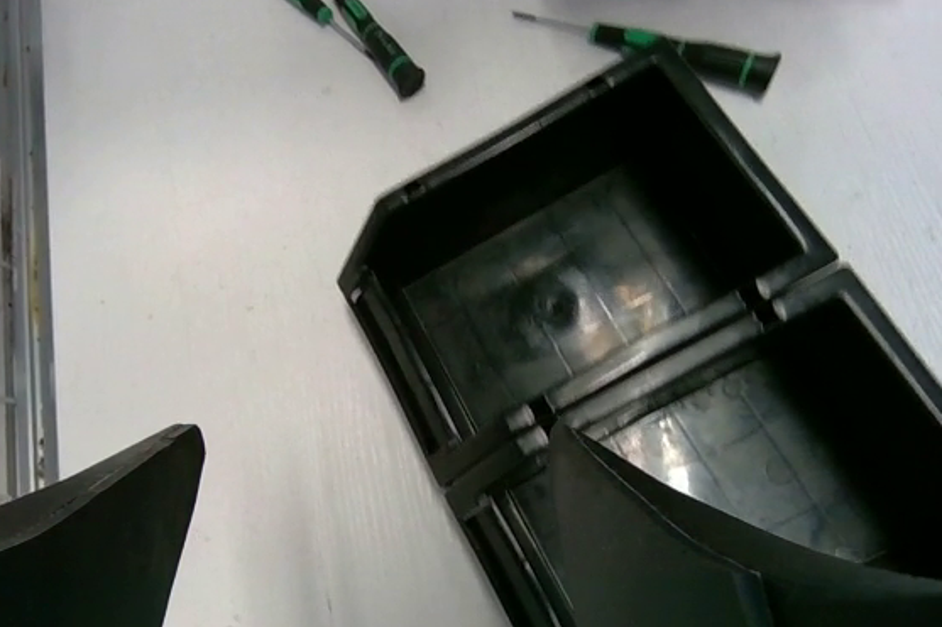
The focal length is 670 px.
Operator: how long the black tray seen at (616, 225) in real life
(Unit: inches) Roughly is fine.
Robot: 7 in
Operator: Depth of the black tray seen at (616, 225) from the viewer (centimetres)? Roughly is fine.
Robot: 34 cm
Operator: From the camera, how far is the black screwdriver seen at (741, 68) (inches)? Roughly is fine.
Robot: 13 in
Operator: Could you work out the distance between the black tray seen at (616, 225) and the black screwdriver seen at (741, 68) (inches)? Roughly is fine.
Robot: 4 in
